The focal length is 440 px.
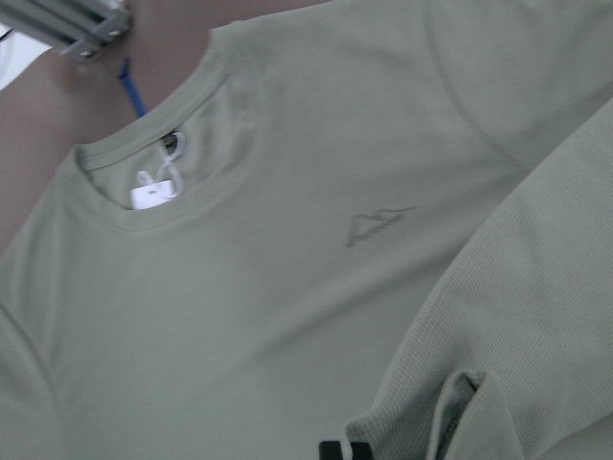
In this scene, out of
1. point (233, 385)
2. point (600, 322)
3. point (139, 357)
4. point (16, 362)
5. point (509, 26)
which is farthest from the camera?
point (16, 362)

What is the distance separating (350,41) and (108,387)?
0.351m

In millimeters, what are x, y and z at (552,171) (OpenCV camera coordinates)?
(136, -32, 247)

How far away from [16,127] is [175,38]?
0.184 m

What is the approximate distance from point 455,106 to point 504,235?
120mm

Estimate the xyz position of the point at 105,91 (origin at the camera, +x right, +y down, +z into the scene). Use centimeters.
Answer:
(-17.7, -12.0, 38.9)

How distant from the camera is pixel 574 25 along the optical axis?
289 mm

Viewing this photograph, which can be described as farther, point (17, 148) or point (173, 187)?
point (17, 148)

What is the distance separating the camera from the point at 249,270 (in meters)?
0.350

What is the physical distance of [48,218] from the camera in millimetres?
407

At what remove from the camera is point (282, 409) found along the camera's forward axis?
340mm

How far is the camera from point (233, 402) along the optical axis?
353mm

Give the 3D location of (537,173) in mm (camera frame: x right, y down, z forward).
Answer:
(128, -30, 246)

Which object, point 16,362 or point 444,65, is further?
point 16,362

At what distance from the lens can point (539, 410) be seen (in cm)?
21.6

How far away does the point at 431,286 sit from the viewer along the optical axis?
312 mm

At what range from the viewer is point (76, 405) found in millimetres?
397

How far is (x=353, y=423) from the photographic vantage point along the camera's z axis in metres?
0.163

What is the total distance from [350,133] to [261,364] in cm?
19.0

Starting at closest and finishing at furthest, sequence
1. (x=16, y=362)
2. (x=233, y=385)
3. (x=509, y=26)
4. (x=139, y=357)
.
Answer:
1. (x=509, y=26)
2. (x=233, y=385)
3. (x=139, y=357)
4. (x=16, y=362)

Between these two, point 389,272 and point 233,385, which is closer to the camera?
point 389,272

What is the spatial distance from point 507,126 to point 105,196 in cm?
32.8

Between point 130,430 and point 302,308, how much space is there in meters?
0.191
